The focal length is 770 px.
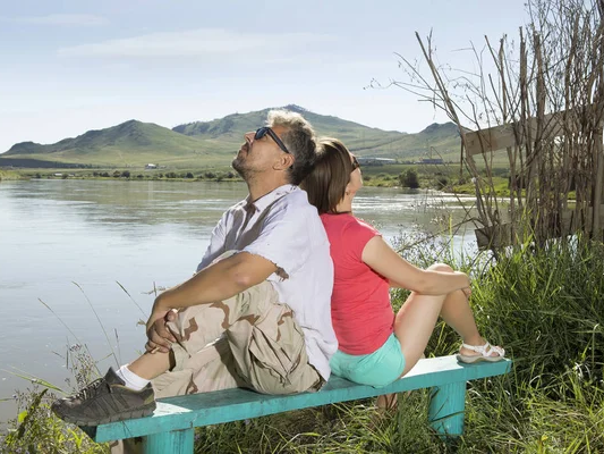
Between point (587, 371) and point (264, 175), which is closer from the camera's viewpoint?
point (264, 175)

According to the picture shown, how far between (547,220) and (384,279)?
8.62ft

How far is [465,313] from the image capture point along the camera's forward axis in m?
3.01

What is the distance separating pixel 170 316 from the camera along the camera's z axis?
2.23 m

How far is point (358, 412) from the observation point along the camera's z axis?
10.1ft

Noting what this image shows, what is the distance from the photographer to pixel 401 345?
9.22 ft

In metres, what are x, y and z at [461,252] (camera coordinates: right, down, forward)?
(1.01, 0.16, 4.90)

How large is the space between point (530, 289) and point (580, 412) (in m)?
1.02

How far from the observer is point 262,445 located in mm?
3081

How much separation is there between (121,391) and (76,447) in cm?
92

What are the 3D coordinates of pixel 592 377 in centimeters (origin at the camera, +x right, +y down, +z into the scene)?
(126, 65, 337)

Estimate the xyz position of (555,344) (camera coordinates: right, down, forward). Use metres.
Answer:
(1.16, 0.54, 3.55)

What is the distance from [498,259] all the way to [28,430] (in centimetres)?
292

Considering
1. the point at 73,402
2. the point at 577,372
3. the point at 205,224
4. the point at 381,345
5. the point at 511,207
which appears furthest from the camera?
the point at 205,224

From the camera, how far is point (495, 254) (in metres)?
4.80

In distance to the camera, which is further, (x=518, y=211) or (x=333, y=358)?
(x=518, y=211)

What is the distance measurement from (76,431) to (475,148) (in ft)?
10.4

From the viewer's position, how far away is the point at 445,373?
9.50 feet

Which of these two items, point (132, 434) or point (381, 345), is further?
point (381, 345)

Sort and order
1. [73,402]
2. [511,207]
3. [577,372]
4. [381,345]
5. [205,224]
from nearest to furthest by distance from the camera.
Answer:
[73,402]
[381,345]
[577,372]
[511,207]
[205,224]

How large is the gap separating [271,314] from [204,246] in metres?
9.05

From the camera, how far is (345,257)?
2.64m

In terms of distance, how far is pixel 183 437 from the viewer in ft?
7.60
